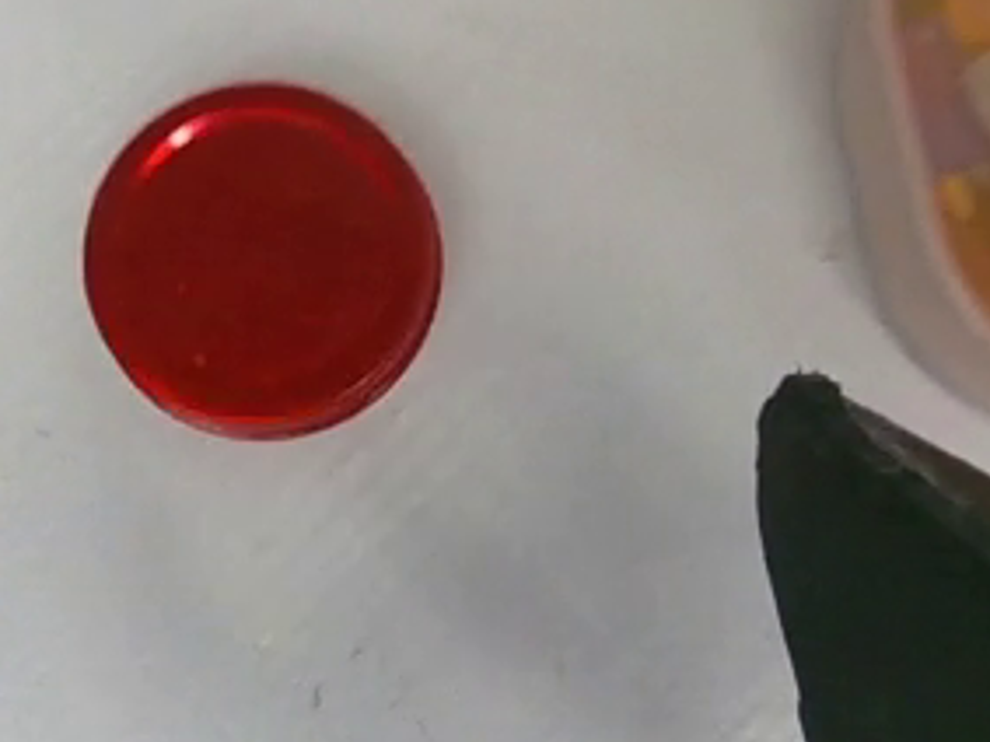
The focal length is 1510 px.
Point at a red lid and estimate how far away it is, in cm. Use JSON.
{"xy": [260, 246], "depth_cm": 26.7}
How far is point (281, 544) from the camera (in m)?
0.267
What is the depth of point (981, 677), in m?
0.099
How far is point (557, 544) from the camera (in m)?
0.261
